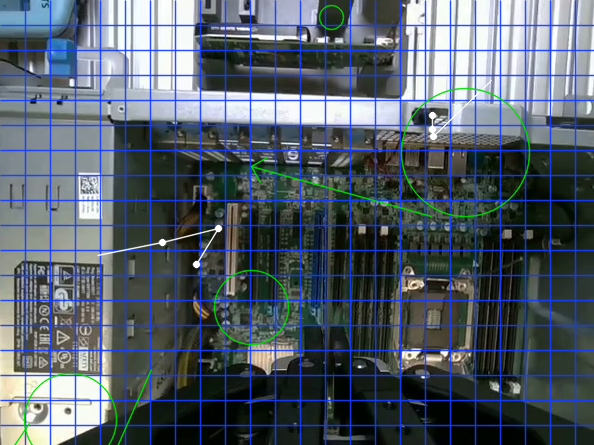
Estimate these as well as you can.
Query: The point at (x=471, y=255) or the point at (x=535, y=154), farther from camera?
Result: The point at (x=471, y=255) is further.
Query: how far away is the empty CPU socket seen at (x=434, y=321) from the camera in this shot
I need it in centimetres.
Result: It's roughly 35.3 centimetres from the lens.
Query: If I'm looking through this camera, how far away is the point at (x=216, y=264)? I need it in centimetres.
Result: 35.1 centimetres.
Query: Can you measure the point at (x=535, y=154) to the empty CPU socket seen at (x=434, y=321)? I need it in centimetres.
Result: approx 17.3 centimetres
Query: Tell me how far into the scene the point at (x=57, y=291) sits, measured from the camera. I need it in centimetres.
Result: Roughly 20.4 centimetres.
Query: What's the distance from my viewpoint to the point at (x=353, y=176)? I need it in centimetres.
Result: Maybe 34.8 centimetres.
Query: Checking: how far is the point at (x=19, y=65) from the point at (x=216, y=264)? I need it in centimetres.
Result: My estimate is 28.1 centimetres.
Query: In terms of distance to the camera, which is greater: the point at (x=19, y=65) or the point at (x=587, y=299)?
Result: The point at (x=19, y=65) is deeper.
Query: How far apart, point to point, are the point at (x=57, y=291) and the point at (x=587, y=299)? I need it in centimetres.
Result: About 37.4 centimetres.
